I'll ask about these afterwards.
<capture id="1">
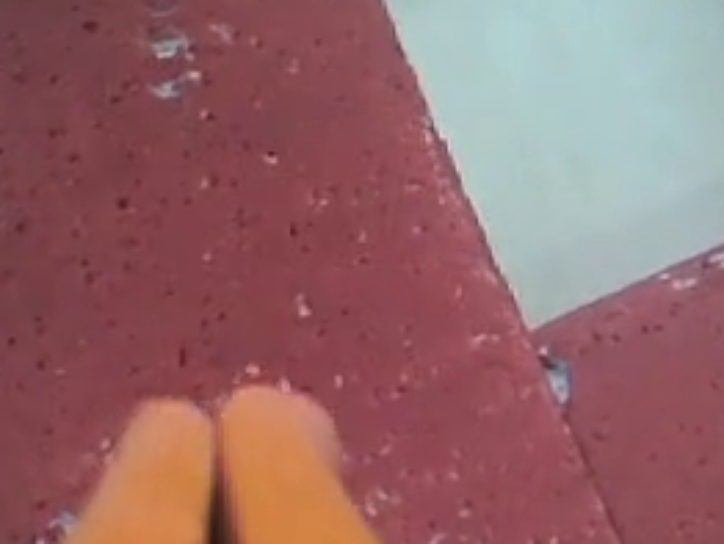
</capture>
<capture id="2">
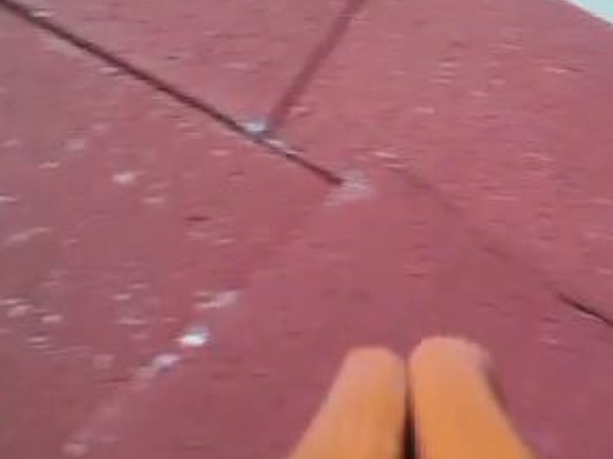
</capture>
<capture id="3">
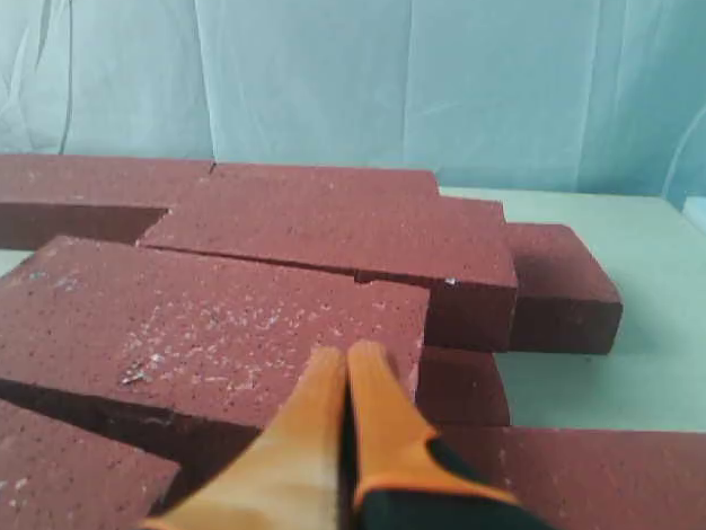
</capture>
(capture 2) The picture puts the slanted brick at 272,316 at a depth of 25.7 cm.
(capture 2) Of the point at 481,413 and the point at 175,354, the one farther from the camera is the point at 175,354.
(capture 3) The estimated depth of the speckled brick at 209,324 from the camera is 28.5 cm.
